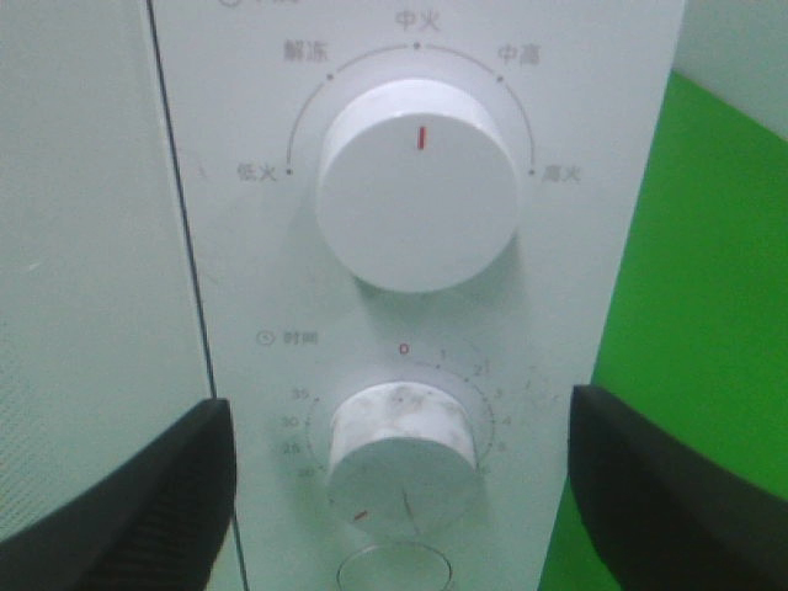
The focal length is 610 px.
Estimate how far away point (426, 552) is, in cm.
18.5
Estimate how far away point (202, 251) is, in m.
0.129
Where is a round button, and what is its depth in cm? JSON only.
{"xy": [420, 181], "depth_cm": 10.6}
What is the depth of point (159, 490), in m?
0.084
